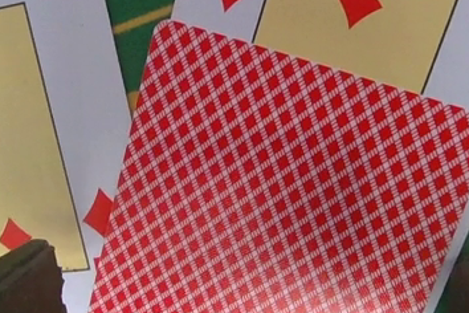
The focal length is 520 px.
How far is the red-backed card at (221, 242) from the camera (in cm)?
9.9
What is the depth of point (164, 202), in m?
0.101
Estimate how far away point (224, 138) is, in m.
0.097
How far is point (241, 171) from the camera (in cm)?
9.7
